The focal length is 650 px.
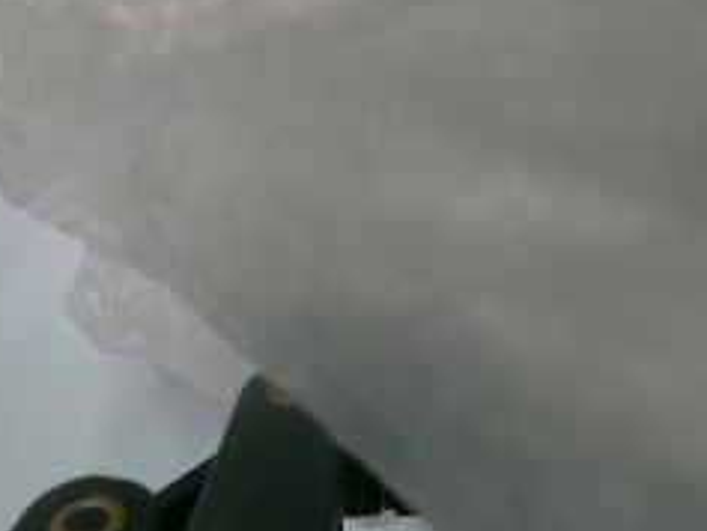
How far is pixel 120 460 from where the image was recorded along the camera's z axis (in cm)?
17.7

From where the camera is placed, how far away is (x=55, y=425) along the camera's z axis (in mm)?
181

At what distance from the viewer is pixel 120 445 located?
0.590 feet

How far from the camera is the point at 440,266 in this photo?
4.94 inches

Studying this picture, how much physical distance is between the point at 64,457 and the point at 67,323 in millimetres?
44

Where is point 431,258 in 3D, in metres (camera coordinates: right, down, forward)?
(0.015, -0.002, 0.126)

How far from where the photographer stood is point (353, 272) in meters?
0.120

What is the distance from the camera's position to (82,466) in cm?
17.5

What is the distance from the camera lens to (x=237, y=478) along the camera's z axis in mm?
60

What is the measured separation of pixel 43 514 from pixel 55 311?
160mm

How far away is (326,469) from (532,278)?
81 millimetres

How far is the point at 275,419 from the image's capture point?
7.0 cm

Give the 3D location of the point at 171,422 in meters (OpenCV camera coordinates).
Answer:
(-0.053, 0.045, 0.186)

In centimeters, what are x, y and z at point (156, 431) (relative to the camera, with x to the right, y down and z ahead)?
(-5.7, 4.8, 18.3)

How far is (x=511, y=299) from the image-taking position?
0.411 ft
